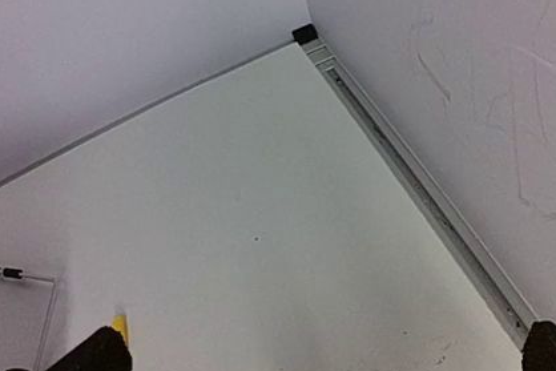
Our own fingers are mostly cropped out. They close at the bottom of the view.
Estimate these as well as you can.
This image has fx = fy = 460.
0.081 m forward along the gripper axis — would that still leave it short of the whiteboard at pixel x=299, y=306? yes
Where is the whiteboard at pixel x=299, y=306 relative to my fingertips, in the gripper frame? 0.023 m left / 0.194 m down / 0.182 m forward.
